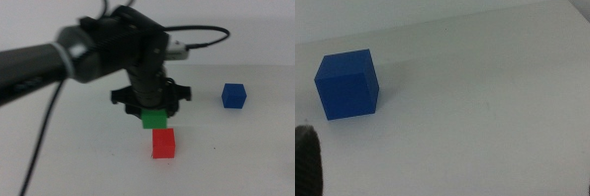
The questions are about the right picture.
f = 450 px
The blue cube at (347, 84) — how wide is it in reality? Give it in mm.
It measures about 63 millimeters.

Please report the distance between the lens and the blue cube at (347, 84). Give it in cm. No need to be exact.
Looks like 45 centimeters.

